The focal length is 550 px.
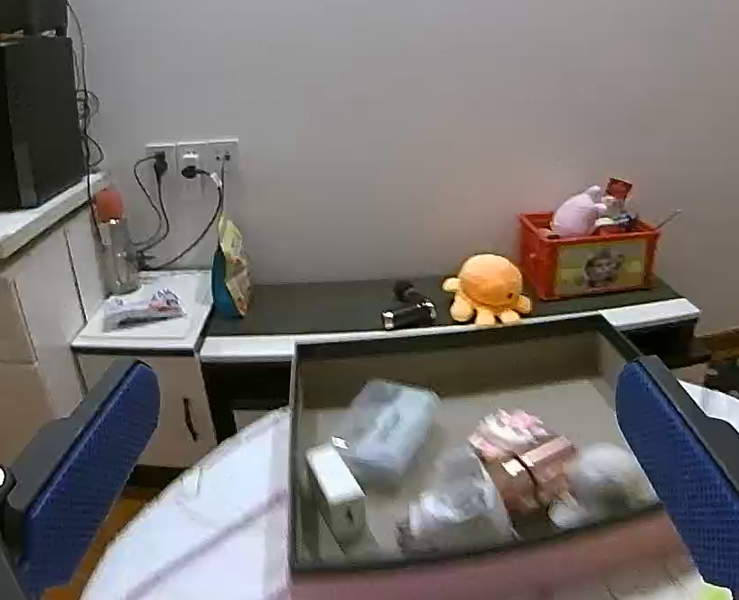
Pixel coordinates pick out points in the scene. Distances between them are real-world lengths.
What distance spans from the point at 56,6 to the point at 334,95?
73.1cm

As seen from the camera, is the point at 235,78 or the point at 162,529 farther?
the point at 235,78

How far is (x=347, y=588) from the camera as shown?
0.873ft

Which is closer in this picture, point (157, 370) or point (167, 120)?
point (157, 370)

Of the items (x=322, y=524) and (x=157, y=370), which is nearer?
(x=322, y=524)

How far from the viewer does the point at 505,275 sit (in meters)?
1.200

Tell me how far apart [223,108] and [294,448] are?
1124 millimetres

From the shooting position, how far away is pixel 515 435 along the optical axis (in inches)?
15.03

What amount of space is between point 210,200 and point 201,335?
38.3 cm

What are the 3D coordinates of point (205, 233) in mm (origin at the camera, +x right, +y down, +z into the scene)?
(-430, -166, 1396)

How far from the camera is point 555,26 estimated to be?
1235 mm

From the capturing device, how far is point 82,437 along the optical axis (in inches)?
3.32

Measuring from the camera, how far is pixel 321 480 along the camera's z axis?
340mm

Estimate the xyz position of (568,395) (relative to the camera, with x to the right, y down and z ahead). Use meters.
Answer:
(0.175, 0.090, 0.468)

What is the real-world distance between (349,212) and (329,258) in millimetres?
137

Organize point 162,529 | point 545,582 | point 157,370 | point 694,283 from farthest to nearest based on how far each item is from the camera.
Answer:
1. point 694,283
2. point 157,370
3. point 162,529
4. point 545,582

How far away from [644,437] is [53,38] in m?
1.356

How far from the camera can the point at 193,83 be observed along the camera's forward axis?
124.3 cm

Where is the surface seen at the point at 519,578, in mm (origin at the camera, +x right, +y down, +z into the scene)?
(82, 162, 279)

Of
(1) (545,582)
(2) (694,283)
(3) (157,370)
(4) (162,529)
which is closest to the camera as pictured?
(1) (545,582)

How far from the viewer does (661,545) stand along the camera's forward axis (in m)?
0.289

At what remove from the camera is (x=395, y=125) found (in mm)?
1323

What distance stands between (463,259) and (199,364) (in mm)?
752
